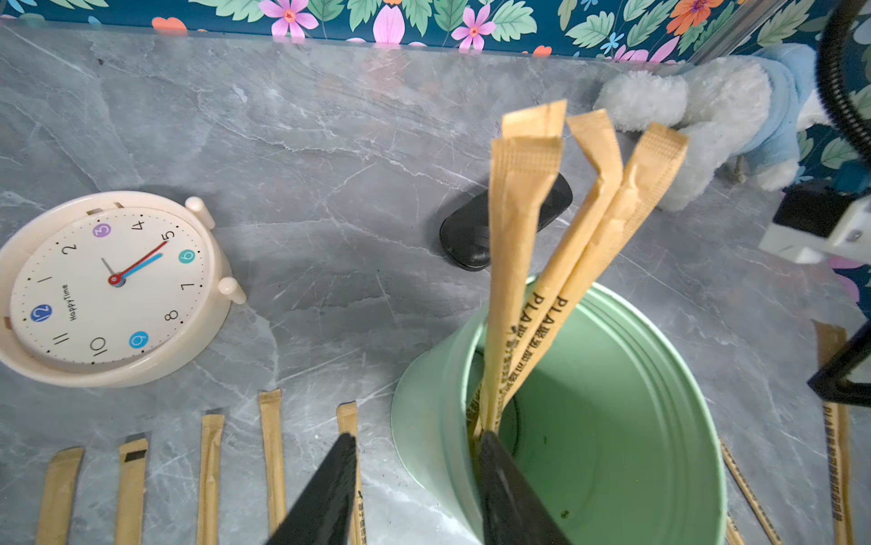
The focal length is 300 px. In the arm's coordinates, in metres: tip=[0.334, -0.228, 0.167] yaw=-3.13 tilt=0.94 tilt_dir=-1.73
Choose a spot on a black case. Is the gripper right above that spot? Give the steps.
Black case: pixel (471, 236)
Where the gripper would land: (376, 438)
Error right in the image ≈ 0.071 m
Error up in the image ≈ 0.149 m
Image right, in the arm's axes = (cos(yaw), sin(yaw)) = (cos(-3.13), sin(-3.13)) = (-1.000, -0.012)
Image up, in the arm's axes = (-sin(yaw), cos(yaw)) = (0.012, -1.000)
Move = error right * image right + error up * image up = 0.071 * (-1.000, -0.012) + 0.149 * (0.012, -1.000) = (-0.069, -0.150) m
Target = tip + move = (0.334, -0.228) + (-0.069, -0.150) = (0.265, -0.378) m
Length of the move = sqrt((-0.069)^2 + (-0.150)^2) = 0.165 m
Lined up (within 0.02 m)? 0.165 >= 0.02, so no
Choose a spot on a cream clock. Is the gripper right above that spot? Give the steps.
Cream clock: pixel (108, 287)
Where the gripper would land: (376, 438)
Error right in the image ≈ -0.184 m
Error up in the image ≈ 0.083 m
Image right, in the arm's axes = (cos(yaw), sin(yaw)) = (cos(-3.13), sin(-3.13)) = (-1.000, -0.012)
Image up, in the arm's axes = (-sin(yaw), cos(yaw)) = (0.012, -1.000)
Move = error right * image right + error up * image up = -0.184 * (-1.000, -0.012) + 0.083 * (0.012, -1.000) = (0.185, -0.081) m
Target = tip + move = (0.334, -0.228) + (0.185, -0.081) = (0.519, -0.309) m
Length of the move = sqrt(0.185^2 + (-0.081)^2) = 0.202 m
Lined up (within 0.02 m)? 0.202 >= 0.02, so no
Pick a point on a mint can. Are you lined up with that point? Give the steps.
Mint can: pixel (613, 401)
Where the gripper would land: (376, 438)
Error right in the image ≈ 0.103 m
Error up in the image ≈ 0.016 m
Image right, in the arm's axes = (cos(yaw), sin(yaw)) = (cos(-3.13), sin(-3.13)) = (-1.000, -0.012)
Image up, in the arm's axes = (-sin(yaw), cos(yaw)) = (0.012, -1.000)
Move = error right * image right + error up * image up = 0.103 * (-1.000, -0.012) + 0.016 * (0.012, -1.000) = (-0.103, -0.017) m
Target = tip + move = (0.334, -0.228) + (-0.103, -0.017) = (0.231, -0.245) m
Length of the move = sqrt((-0.103)^2 + (-0.017)^2) = 0.104 m
Lined up (within 0.02 m)? 0.104 >= 0.02, so no
